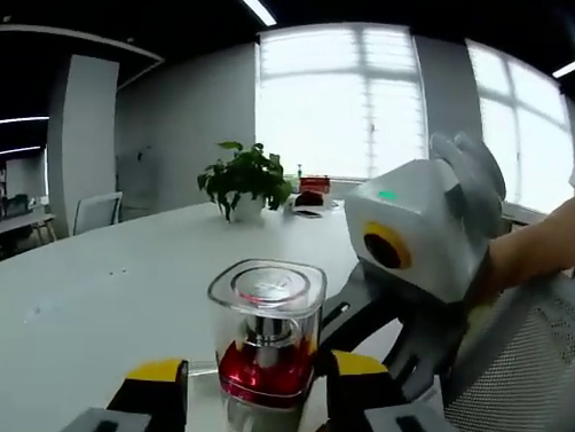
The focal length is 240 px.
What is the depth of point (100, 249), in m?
0.650
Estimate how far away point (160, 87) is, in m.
2.613
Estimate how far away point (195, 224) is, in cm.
97.4
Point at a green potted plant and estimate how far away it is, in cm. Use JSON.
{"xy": [245, 180], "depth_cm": 88.8}
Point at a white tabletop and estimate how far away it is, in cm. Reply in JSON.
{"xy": [56, 304], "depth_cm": 32.8}
